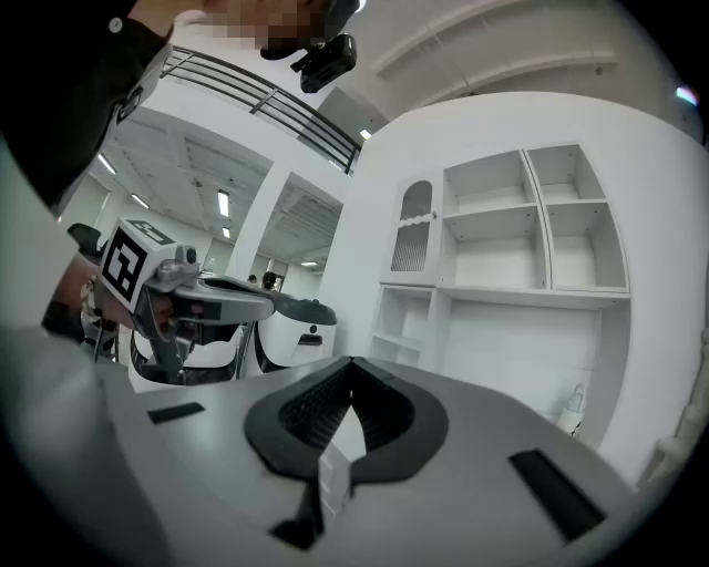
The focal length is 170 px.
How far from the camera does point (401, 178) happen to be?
52.00 inches

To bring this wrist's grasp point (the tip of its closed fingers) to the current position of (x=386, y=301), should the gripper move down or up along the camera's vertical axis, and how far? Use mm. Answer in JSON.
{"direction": "down", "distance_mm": 74}

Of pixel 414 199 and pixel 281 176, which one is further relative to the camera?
pixel 281 176

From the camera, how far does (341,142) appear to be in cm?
221.4

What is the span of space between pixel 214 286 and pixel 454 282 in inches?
36.19

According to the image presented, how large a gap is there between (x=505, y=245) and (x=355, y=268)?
3.719ft

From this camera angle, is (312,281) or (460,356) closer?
(460,356)

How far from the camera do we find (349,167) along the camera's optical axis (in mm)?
2255

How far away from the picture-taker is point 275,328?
0.905m

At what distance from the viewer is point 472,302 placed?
0.705 meters

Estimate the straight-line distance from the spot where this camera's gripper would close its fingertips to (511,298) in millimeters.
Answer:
701

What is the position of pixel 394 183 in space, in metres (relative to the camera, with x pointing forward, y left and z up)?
(1.381, -0.347, 0.849)

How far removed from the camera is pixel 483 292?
0.523 meters

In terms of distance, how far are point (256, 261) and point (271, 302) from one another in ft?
22.357

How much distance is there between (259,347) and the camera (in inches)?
35.31

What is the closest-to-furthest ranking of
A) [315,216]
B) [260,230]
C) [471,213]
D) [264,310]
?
[264,310] → [471,213] → [260,230] → [315,216]

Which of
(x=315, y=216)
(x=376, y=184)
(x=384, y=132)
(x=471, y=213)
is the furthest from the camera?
(x=315, y=216)

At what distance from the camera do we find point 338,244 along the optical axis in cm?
186.6

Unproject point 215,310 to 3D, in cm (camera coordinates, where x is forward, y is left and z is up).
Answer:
(13.4, 13.8, -3.3)

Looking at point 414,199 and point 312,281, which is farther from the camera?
point 312,281

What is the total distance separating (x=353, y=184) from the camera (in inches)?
79.31

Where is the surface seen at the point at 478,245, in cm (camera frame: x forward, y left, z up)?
(74.5, -62.4, 16.3)

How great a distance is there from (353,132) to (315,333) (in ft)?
14.332

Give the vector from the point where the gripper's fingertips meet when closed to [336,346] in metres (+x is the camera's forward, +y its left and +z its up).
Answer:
(1.290, 0.171, -0.552)

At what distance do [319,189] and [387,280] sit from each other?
1649 millimetres

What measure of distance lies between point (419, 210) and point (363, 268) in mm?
720

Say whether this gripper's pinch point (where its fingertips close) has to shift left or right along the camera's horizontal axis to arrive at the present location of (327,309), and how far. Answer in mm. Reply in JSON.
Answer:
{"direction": "left", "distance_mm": 199}
